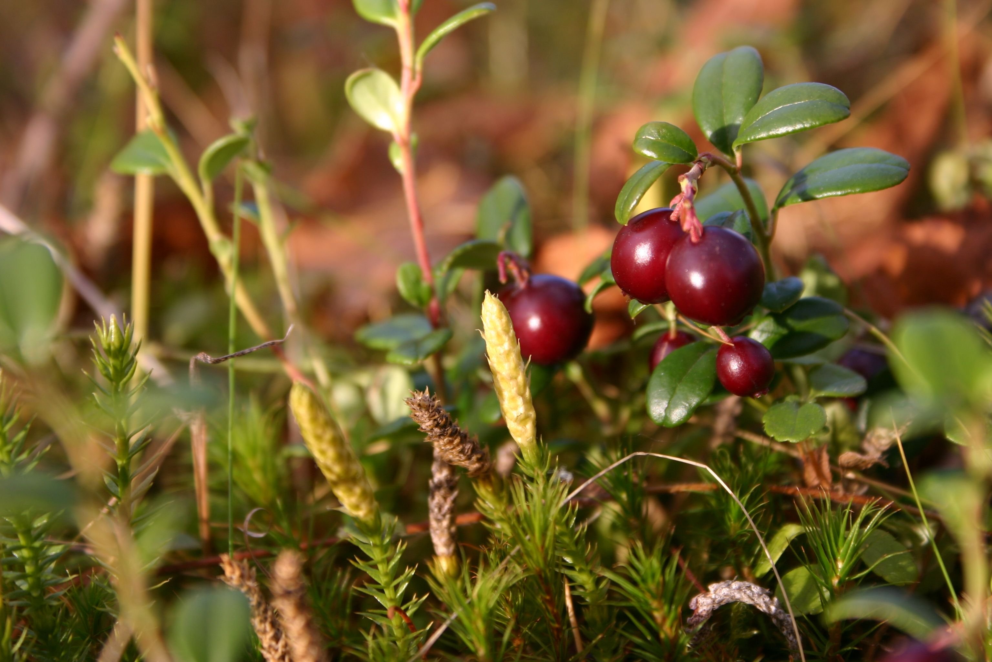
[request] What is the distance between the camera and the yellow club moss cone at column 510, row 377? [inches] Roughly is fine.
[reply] 3 in
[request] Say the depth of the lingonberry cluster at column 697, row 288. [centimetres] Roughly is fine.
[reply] 8 cm
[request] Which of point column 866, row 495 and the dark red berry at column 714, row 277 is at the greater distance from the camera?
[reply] point column 866, row 495
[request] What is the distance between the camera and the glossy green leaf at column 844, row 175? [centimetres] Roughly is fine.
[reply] 9 cm
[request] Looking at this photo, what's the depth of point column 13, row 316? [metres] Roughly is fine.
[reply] 0.08 m
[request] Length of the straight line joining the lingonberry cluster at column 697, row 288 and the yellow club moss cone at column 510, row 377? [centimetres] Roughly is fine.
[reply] 2 cm
